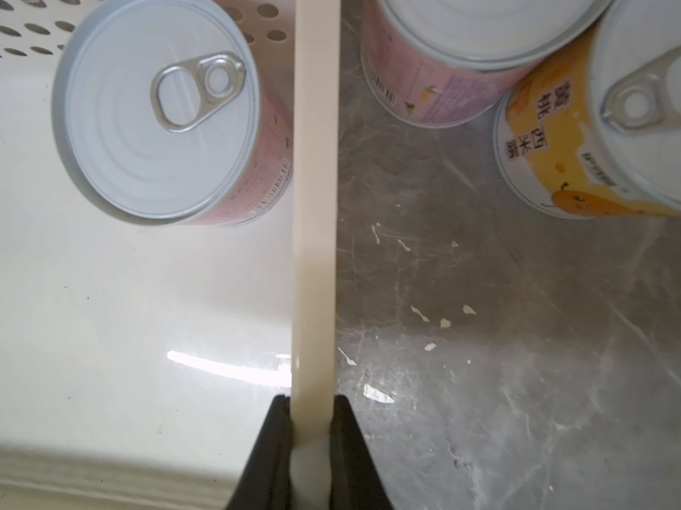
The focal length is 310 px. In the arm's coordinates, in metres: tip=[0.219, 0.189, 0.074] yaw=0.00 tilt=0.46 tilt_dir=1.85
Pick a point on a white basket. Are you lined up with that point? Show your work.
White basket: at (24, 310)
Where the gripper would land: (306, 412)
Offset right in the picture ~ -0.178 m
Offset up in the picture ~ 0.006 m
Picture right, in the arm's axes = (cos(yaw), sin(yaw)) = (cos(0.00), sin(0.00)) = (1.000, 0.000)
Picture up, in the arm's axes = (-sin(yaw), cos(yaw)) = (0.000, 1.000)
Move = offset right * picture right + offset up * picture up = -0.178 * (1.000, 0.000) + 0.006 * (0.000, 1.000) = (-0.178, 0.006) m
New position = tip + move = (0.219, 0.189) + (-0.178, 0.006) = (0.041, 0.195) m
Length of the move = sqrt((-0.178)**2 + 0.006**2) = 0.178 m
Lined up (within 0.02 m)? 0.178 >= 0.02, so no
